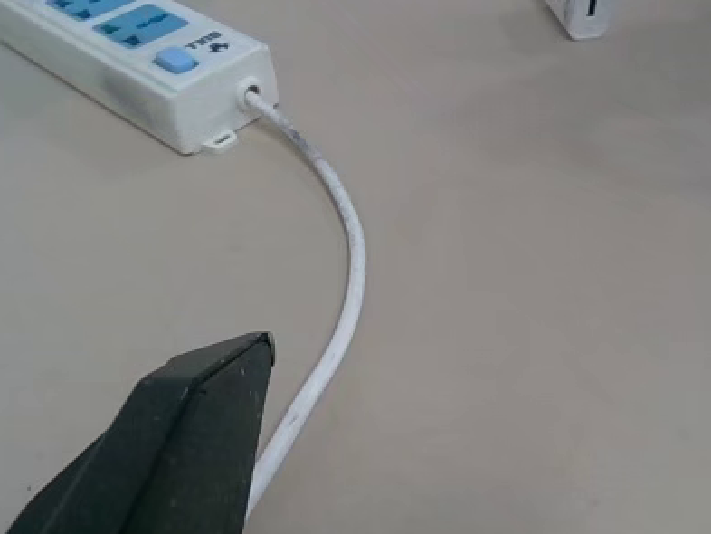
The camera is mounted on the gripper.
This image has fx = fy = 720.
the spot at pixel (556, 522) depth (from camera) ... 0.196m
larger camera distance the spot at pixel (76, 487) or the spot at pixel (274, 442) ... The spot at pixel (274, 442)
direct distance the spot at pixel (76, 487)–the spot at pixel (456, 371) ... 0.181m
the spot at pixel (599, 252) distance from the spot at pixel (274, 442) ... 0.142m
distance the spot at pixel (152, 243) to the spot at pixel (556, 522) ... 0.189m
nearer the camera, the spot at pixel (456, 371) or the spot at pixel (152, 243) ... The spot at pixel (456, 371)
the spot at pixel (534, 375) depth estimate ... 0.232m
